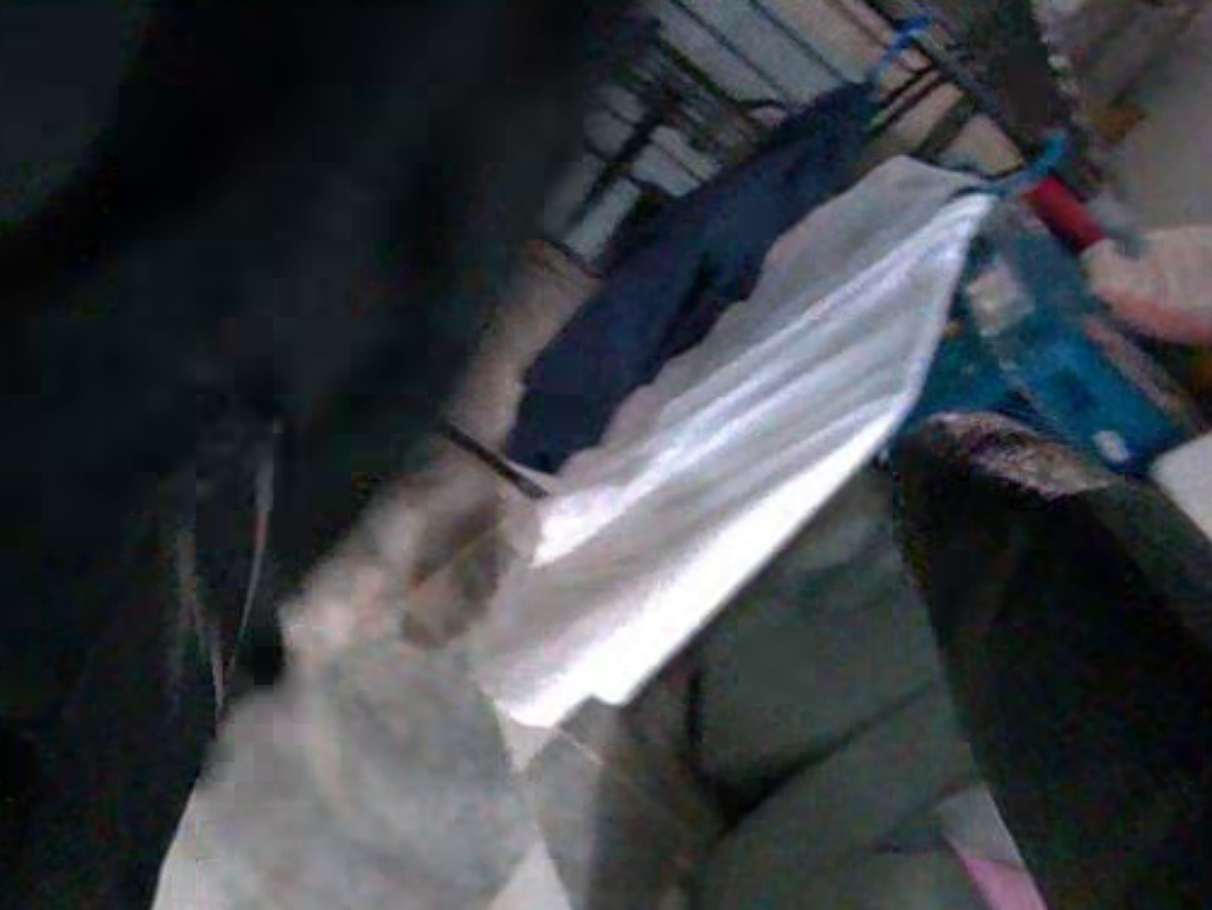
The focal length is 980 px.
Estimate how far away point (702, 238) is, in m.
0.77
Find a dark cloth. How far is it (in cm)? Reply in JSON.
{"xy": [695, 262], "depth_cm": 78.4}
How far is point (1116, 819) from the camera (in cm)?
6.8
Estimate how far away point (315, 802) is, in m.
0.93
